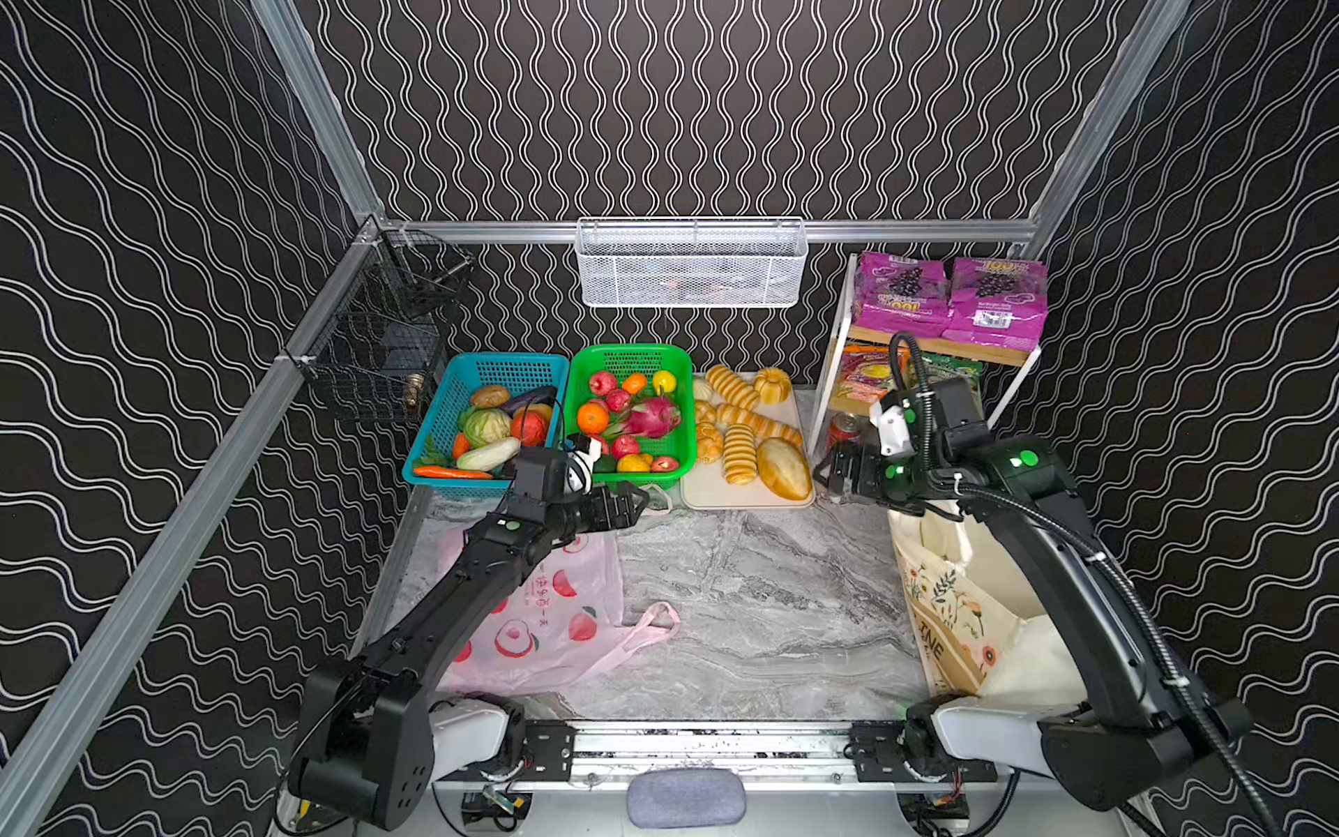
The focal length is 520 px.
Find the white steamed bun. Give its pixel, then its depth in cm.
(703, 386), 117.9 cm
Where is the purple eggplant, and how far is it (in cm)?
(546, 394), 116.0 cm
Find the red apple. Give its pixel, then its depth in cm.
(603, 383), 117.4 cm
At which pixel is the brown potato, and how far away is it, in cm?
(488, 395), 115.8 cm
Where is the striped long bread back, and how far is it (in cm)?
(731, 386), 117.6 cm
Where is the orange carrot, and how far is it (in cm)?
(424, 471), 96.2 cm
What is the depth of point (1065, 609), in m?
0.436
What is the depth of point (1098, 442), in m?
0.810
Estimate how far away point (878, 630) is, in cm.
87.5
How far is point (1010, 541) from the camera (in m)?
0.465
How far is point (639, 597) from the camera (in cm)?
91.4
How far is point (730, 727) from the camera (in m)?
0.791
